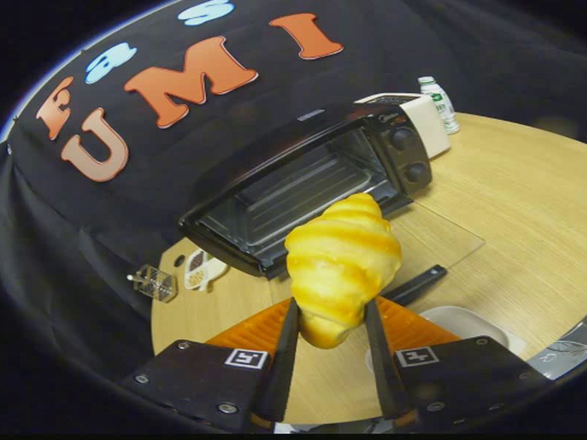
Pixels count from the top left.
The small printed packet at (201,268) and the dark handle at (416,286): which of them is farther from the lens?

the small printed packet

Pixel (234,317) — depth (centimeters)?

approximately 39.5 centimeters

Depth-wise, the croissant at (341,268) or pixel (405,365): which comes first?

pixel (405,365)

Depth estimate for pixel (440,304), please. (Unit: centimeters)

approximately 22.8 centimeters

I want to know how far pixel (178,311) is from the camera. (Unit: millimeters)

approximately 505 millimeters

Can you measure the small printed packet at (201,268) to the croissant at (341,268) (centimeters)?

approximately 52.6 centimeters

